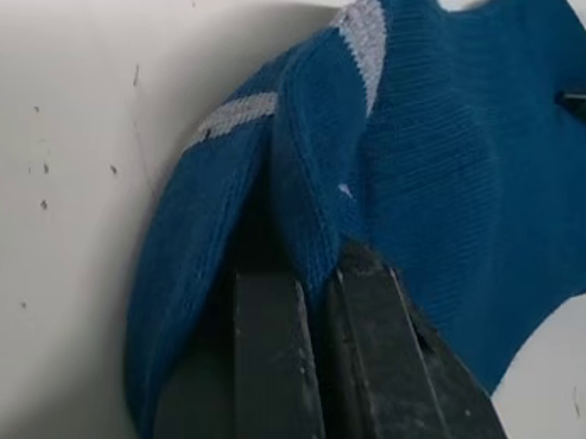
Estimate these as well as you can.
Question: Which object, the surface at (x=276, y=353) or the blue fabric @ (x=455, y=152), has more distance to the camera?
Answer: The blue fabric @ (x=455, y=152).

Question: Which object, the surface at (x=289, y=286) or the surface at (x=137, y=46), has more distance to the camera?
Answer: The surface at (x=137, y=46).

Question: Which object, the surface at (x=59, y=127) or the surface at (x=173, y=434), has more distance to the camera?
Answer: The surface at (x=59, y=127).

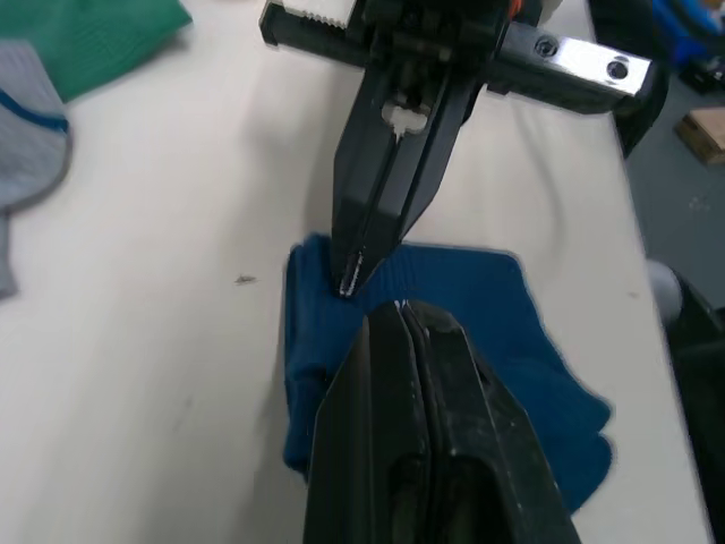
Question: Which object, the surface at (x=543, y=190) or the surface at (x=69, y=215), has more distance to the camera?
Answer: The surface at (x=543, y=190).

Question: Which object, the surface at (x=437, y=125) or the surface at (x=537, y=158), has more distance to the camera?
Answer: The surface at (x=537, y=158).

Question: Which object, the surface at (x=502, y=283) or the surface at (x=75, y=74), has more distance to the camera?
Answer: The surface at (x=75, y=74).

